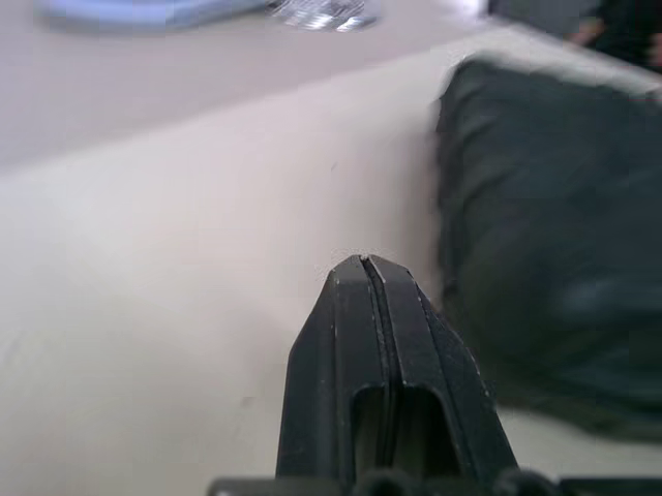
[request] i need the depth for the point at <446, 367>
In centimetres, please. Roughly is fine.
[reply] 6 centimetres
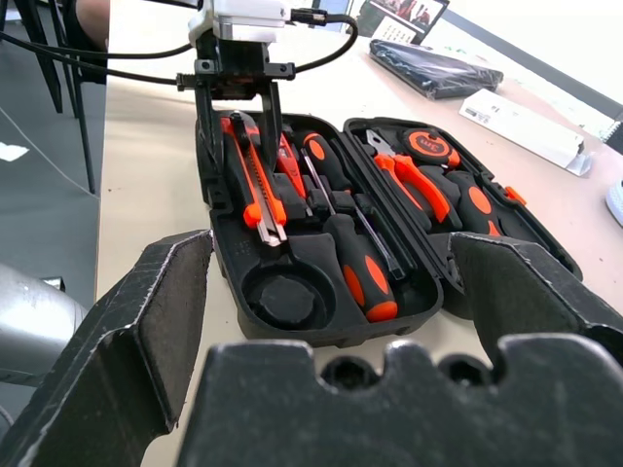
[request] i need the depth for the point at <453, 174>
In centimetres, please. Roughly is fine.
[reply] 38 centimetres
